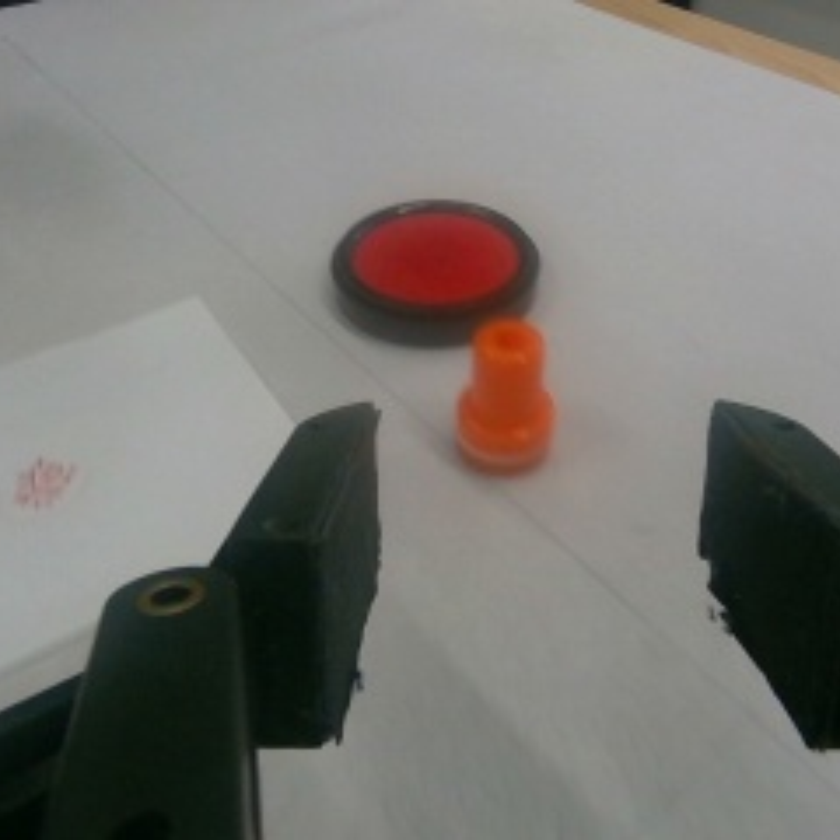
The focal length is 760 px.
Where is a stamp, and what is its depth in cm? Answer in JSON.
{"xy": [505, 393], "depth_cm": 18.5}
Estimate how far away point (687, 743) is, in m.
0.151
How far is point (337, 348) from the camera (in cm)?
23.8
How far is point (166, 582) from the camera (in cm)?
7.0
